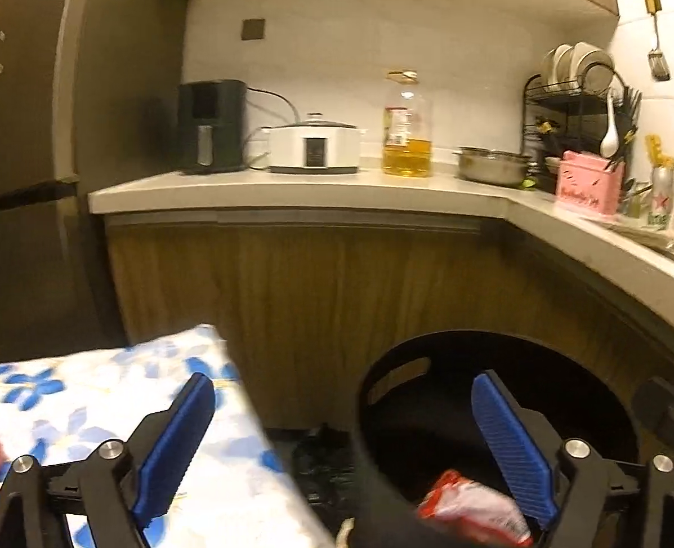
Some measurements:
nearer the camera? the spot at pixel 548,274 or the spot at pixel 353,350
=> The spot at pixel 548,274.
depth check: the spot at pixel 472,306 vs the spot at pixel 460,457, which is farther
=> The spot at pixel 472,306.
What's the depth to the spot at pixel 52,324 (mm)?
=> About 685mm.
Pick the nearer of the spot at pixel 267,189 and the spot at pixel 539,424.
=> The spot at pixel 539,424.
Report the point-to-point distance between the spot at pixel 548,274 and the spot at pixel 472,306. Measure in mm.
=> About 268mm.
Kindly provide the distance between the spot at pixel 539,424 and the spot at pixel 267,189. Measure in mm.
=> About 691mm.
